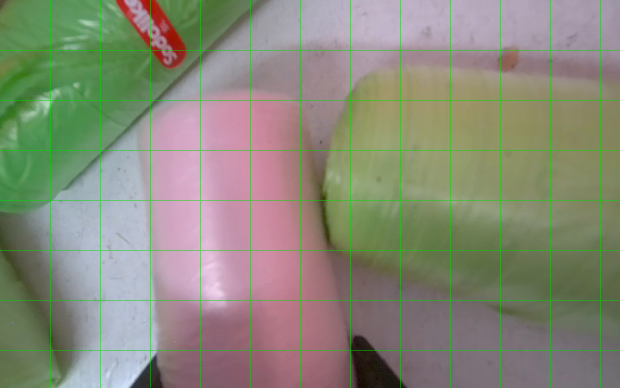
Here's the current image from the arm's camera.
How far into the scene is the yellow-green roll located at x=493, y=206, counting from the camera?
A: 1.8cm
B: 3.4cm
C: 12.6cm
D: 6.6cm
D
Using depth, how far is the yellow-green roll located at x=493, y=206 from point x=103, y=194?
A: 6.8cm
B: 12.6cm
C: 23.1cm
B
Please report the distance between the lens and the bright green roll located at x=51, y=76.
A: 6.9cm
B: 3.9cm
A
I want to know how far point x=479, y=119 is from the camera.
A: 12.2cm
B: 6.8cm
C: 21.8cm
B
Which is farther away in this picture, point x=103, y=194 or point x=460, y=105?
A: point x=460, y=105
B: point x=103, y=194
B
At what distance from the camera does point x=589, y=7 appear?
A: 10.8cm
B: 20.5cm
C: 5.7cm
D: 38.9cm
A
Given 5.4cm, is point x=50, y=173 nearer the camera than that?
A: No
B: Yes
A
